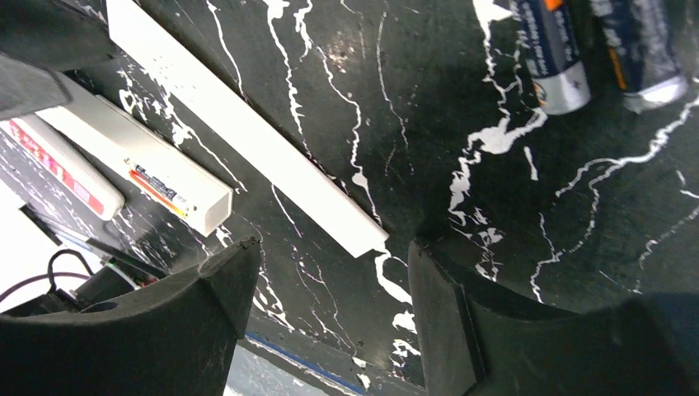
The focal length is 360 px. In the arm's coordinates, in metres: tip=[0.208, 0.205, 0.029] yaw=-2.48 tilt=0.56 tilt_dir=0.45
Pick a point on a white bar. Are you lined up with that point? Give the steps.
White bar: pixel (137, 33)
Going straight down, the gripper lands at: (352, 218)
Gap right in the picture ≈ -0.105 m
Gap up in the picture ≈ 0.063 m
Picture right, in the arm's axes = (cos(yaw), sin(yaw)) = (cos(-2.48), sin(-2.48)) = (-0.789, -0.614)
Picture up, in the arm's axes = (-sin(yaw), cos(yaw)) = (0.614, -0.789)
Move = gap right × picture right + gap up × picture up = -0.105 × (-0.789, -0.614) + 0.063 × (0.614, -0.789) = (0.122, 0.015) m
New position = tip + move = (0.208, 0.205) + (0.122, 0.015) = (0.330, 0.220) m
Length of the move = √(0.122² + 0.015²) = 0.123 m
Lined up (within 0.02 m)? 0.123 ≥ 0.02, so no
